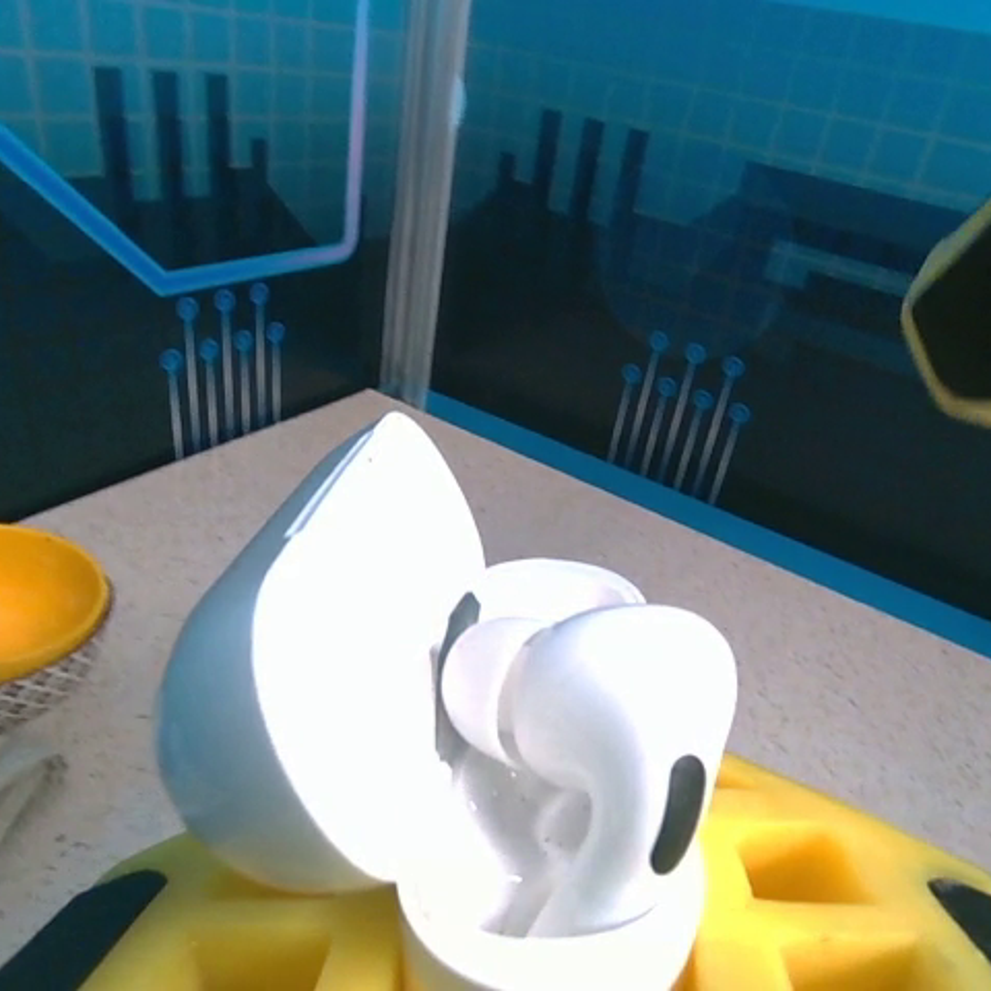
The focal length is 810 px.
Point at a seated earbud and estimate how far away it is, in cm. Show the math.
Position in the image: (610, 700)
Edges: (581, 614), (615, 926)
Span in pixels = √((615 − 581)² + (926 − 614)²) = 314 px
Actual span ≈ 2.1 cm
Depth = focal length × actual span / span in pixels = 810 × 2.1 / 314 = 5.4 cm
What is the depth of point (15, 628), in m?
0.427
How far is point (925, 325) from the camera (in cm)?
10.3
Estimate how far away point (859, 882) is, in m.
0.061
